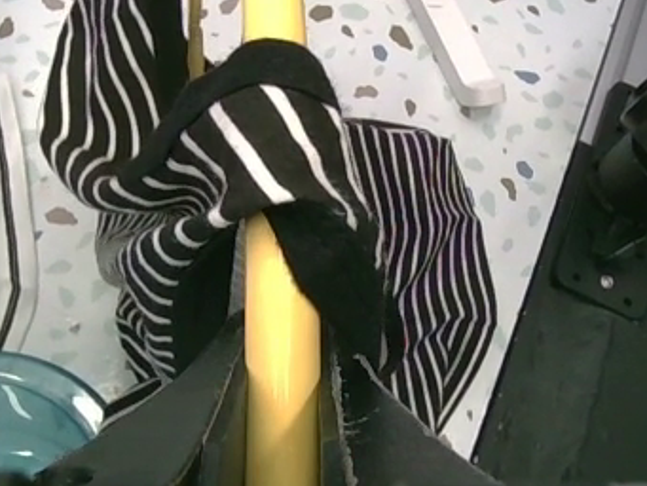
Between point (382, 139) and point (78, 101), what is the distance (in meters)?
0.31

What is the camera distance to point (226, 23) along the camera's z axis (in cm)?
56.7

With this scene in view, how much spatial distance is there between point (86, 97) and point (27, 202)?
0.28 m

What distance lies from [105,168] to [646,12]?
58.5 cm

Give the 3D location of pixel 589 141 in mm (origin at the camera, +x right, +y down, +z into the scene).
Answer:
(211, -81, 581)

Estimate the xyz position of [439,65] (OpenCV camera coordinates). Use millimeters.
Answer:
(93, -142, 585)

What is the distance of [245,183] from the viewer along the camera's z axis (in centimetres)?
11.2

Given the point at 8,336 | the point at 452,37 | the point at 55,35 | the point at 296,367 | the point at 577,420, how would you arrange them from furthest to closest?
1. the point at 452,37
2. the point at 55,35
3. the point at 577,420
4. the point at 8,336
5. the point at 296,367

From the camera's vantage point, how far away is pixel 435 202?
514 mm

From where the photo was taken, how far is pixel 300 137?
4.47 inches

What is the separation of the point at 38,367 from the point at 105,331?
9.6 centimetres

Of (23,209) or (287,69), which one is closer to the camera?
(287,69)

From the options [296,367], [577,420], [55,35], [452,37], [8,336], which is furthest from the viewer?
[452,37]

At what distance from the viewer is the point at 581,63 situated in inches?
24.27

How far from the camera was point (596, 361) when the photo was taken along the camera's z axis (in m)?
0.51

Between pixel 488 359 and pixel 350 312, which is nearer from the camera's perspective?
pixel 350 312

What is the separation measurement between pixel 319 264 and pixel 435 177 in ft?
1.37

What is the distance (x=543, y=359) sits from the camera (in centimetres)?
50.1

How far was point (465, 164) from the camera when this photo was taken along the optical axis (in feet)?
1.82

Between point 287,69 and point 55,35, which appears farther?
point 55,35

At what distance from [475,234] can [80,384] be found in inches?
11.09

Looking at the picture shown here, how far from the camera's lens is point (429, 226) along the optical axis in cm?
50.6

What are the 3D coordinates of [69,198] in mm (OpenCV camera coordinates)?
(-168, -30, 488)
